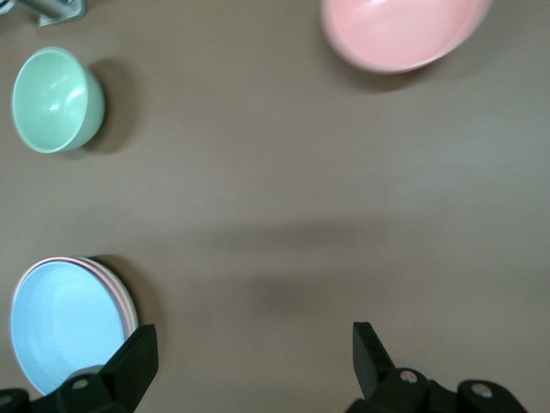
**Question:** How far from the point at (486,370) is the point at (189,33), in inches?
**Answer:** about 19.7in

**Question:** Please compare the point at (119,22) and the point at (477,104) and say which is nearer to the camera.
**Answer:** the point at (477,104)

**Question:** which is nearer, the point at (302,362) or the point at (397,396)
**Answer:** the point at (397,396)

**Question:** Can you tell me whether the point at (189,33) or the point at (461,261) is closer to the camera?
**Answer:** the point at (461,261)

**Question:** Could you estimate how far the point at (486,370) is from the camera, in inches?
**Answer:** about 12.6in

